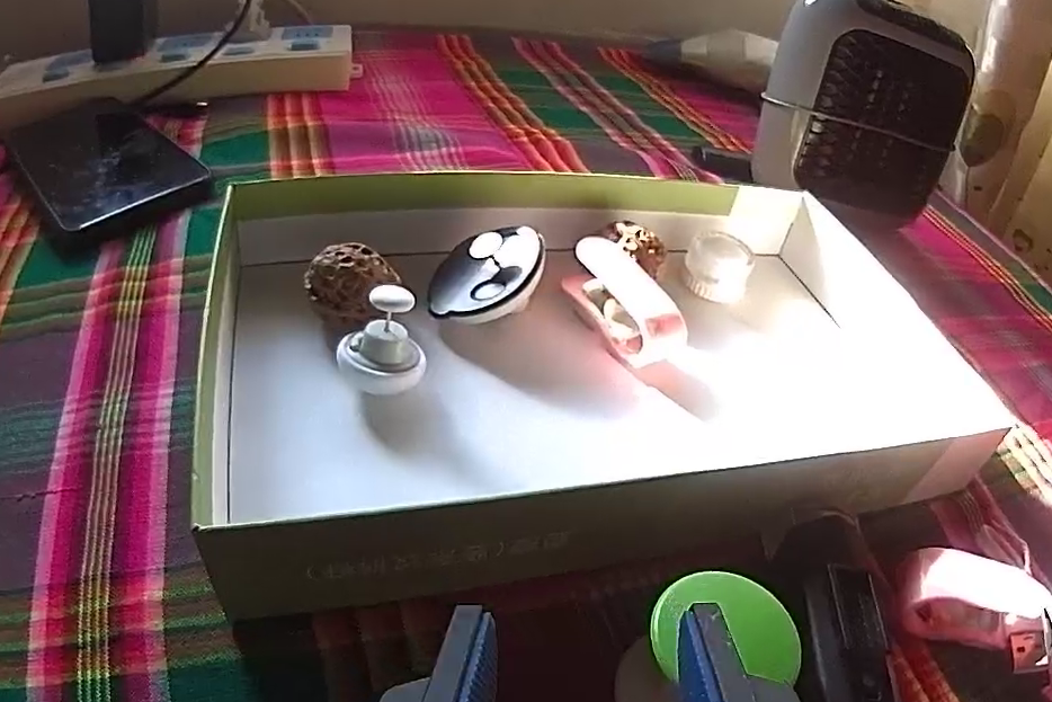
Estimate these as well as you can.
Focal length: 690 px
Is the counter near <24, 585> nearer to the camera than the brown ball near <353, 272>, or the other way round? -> The counter, by the look of it.
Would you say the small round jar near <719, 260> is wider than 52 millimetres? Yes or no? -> no
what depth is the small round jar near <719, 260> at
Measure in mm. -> Approximately 262 millimetres.
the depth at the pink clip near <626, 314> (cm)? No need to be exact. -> Close to 23 centimetres.
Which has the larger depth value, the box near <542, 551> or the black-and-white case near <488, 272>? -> The black-and-white case is farther.
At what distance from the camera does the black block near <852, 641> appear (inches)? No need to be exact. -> Its depth is about 6 inches.
